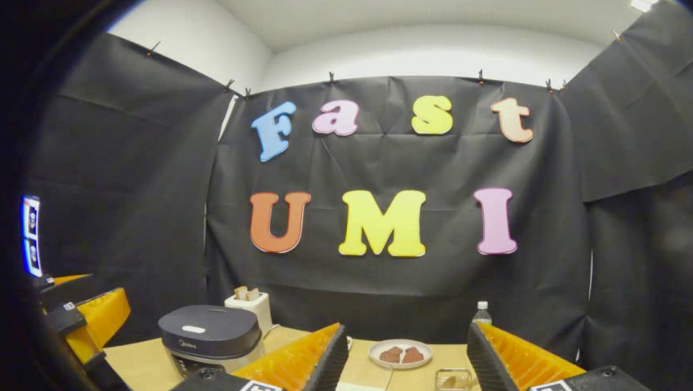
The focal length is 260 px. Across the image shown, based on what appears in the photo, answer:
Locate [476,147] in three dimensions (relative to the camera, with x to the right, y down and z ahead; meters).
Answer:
(0.579, -0.270, 1.053)

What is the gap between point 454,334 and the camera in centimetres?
80.8

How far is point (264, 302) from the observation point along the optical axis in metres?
0.862

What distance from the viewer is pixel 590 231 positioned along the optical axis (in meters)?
0.704

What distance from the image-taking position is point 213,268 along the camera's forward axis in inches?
45.10

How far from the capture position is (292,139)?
1324 mm

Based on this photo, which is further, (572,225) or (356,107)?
(356,107)

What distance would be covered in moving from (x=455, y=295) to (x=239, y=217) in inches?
42.38

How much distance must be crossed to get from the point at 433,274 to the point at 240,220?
95.1 cm

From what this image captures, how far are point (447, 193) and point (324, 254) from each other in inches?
23.65

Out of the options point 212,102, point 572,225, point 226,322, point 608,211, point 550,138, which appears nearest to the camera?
point 226,322

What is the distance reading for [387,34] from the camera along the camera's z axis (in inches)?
73.96

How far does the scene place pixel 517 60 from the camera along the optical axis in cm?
137.9

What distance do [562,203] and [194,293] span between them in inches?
67.19

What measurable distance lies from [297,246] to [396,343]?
62.4 cm

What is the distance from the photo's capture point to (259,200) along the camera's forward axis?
48.13 inches

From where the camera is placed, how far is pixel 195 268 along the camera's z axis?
100.6cm

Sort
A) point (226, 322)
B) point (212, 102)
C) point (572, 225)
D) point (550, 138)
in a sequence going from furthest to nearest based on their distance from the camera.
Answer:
point (212, 102) → point (550, 138) → point (572, 225) → point (226, 322)

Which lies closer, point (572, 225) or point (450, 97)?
point (572, 225)

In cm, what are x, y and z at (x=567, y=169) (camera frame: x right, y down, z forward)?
(98.0, -17.7, 83.9)

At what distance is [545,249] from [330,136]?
116.1 cm

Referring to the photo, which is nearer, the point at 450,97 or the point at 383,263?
the point at 383,263

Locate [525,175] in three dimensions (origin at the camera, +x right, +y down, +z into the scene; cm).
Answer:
(75.2, -12.3, 89.7)
